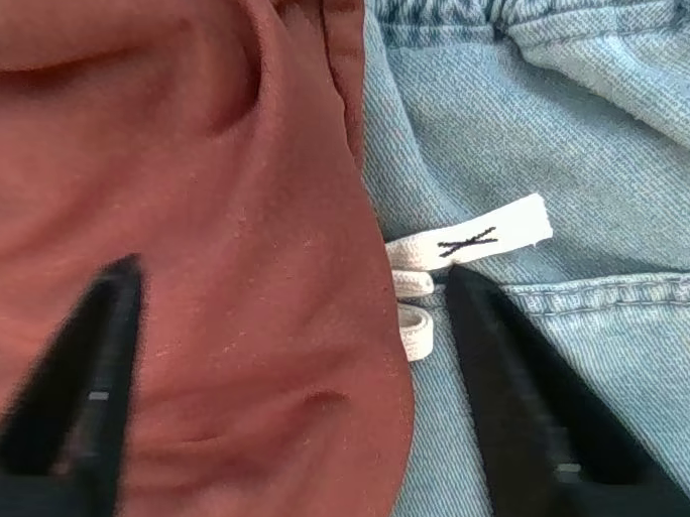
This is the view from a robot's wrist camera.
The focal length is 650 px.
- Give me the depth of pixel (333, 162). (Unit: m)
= 0.150
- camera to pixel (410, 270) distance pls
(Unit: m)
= 0.182
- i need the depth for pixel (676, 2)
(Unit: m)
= 0.160
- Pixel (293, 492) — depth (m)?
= 0.163
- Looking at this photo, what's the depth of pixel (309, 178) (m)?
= 0.147
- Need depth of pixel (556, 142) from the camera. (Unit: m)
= 0.178
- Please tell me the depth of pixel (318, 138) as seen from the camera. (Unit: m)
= 0.147
